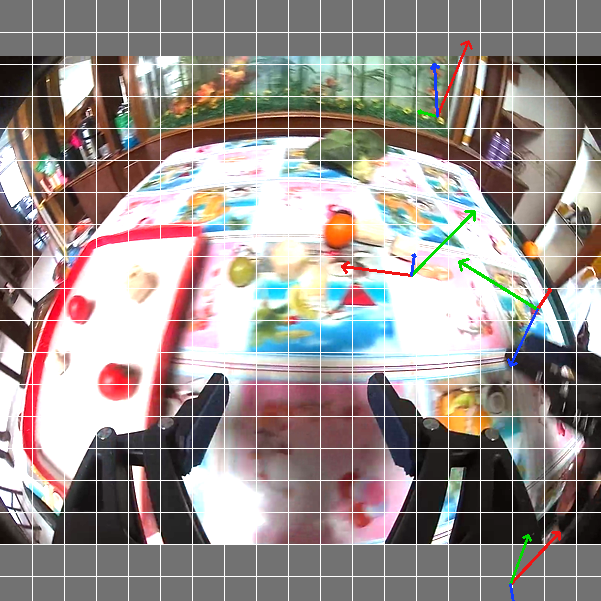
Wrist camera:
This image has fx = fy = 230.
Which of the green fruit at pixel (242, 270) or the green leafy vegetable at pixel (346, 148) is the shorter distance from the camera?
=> The green fruit
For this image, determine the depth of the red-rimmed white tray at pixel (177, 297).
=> 16.4 cm
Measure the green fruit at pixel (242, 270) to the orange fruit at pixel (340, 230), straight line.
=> 9.8 cm
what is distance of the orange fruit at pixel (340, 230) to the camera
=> 20.6 cm
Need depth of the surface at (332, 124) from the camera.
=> 82.6 cm
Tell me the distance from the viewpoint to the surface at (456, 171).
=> 36.7 cm
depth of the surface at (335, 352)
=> 17.3 cm
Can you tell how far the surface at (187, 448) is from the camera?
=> 6.3 cm
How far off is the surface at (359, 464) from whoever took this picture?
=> 12.8 cm
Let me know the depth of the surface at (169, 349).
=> 15.5 cm
